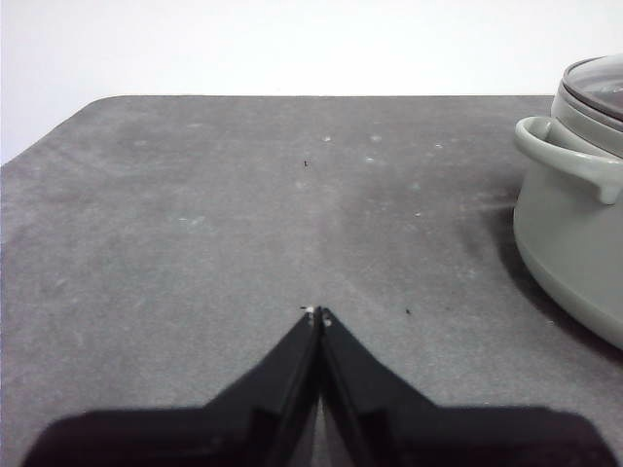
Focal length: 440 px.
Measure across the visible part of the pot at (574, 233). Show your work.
True span ≈ 16.6 cm
Opposite edges: (568, 67), (568, 312)
Span in pixels = 312 - 67 = 245 px
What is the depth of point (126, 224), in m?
0.398
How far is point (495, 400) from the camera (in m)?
0.248
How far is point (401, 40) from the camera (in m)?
0.703
